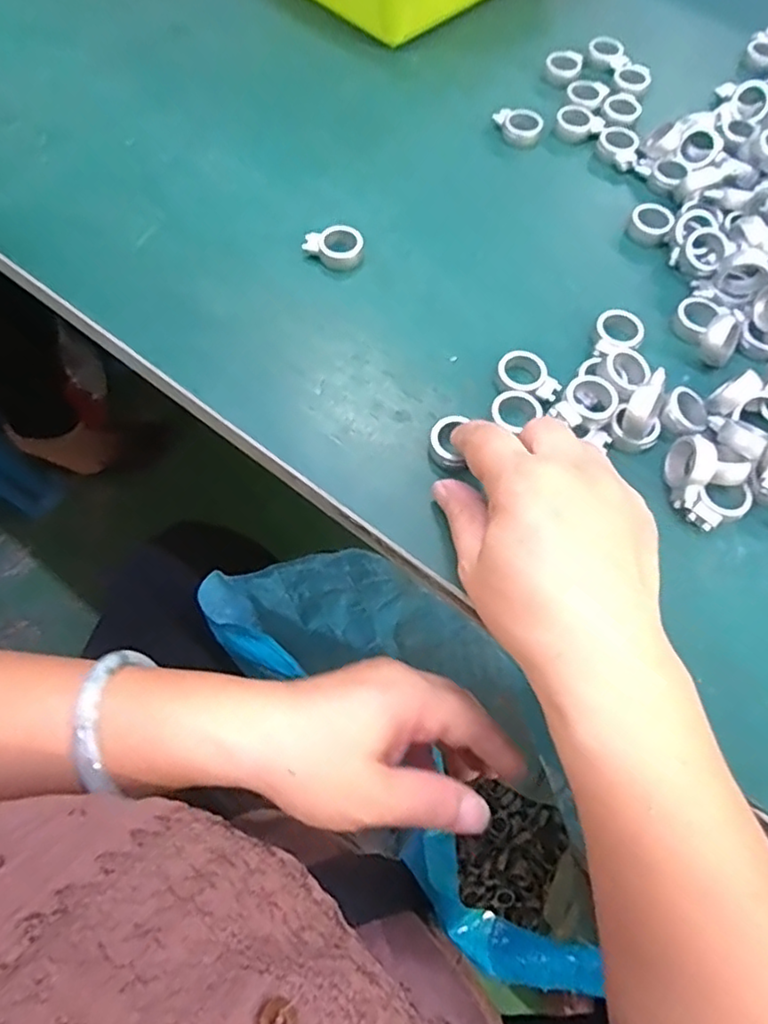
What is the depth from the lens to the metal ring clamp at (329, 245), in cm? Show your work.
Edge pixels: (301, 247), (364, 247)
True size across the line of sight ≈ 3.6 cm
Size in pixels = 364 − 301 = 63 px
Focal length ≈ 620 px
Depth = focal length × true size ÷ size in pixels = 620 × 3.6 ÷ 63 = 35.4 cm
